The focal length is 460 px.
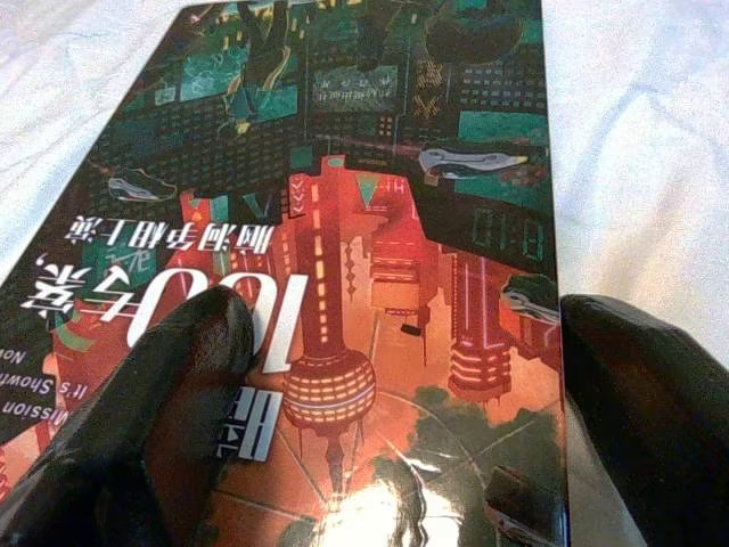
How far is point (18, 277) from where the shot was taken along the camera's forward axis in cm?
12.2

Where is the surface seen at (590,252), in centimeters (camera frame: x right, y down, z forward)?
(5.7, -0.5, 11.6)

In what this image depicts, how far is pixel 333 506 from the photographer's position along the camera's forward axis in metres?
0.082

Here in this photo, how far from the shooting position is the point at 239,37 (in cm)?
16.4

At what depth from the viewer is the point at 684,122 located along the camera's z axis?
0.405ft

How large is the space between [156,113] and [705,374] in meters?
0.157

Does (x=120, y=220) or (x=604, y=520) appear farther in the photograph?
(x=120, y=220)

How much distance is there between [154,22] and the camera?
223 mm

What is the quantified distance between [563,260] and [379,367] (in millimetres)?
58

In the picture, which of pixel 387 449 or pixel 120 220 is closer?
pixel 387 449

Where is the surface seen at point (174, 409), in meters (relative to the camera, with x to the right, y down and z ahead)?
(-0.026, 0.019, 0.065)

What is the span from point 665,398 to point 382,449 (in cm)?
4.6

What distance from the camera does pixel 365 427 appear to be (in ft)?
0.288

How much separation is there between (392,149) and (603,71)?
75 millimetres

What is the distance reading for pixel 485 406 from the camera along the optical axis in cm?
8.5

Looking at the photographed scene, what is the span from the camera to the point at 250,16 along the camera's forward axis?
16.9 centimetres

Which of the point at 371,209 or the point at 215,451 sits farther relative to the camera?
the point at 371,209

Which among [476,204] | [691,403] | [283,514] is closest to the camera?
[691,403]

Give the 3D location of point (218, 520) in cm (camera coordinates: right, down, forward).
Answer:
(-2.5, 4.4, 8.3)

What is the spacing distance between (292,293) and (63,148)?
12.8cm

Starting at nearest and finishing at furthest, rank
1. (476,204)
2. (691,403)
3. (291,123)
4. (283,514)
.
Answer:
(691,403), (283,514), (476,204), (291,123)

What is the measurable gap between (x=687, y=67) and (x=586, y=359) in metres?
0.101

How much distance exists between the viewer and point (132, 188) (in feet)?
0.428
